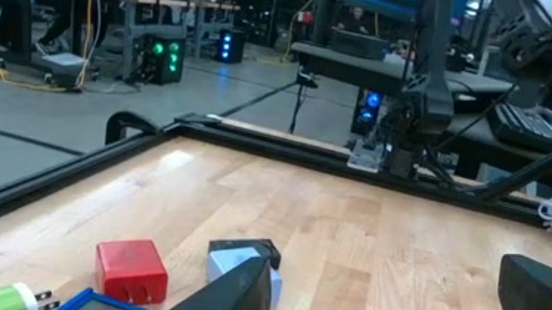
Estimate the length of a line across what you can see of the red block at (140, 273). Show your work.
Physical size ≈ 5.2 cm
Edges: (96, 273), (166, 273)
Size in pixels = 166 − 96 = 70 px
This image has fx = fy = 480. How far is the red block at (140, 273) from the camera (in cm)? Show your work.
Distance from the camera = focal length × physical size / size in pixels = 480 × 5.2 / 70 = 35.7 cm
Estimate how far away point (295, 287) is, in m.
0.44
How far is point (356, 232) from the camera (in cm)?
58.3
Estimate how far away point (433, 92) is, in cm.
70.8
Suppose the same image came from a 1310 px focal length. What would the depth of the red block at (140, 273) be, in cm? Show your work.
Distance from the camera = focal length × physical size / size in pixels = 1310 × 5.2 / 70 = 97.3 cm
